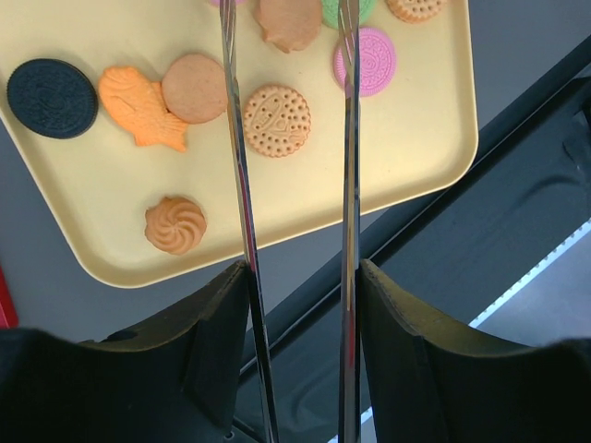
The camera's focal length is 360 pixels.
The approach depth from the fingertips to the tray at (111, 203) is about 87 mm.
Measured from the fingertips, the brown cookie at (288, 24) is 163 mm away.
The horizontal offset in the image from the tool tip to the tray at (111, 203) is 133 mm left.
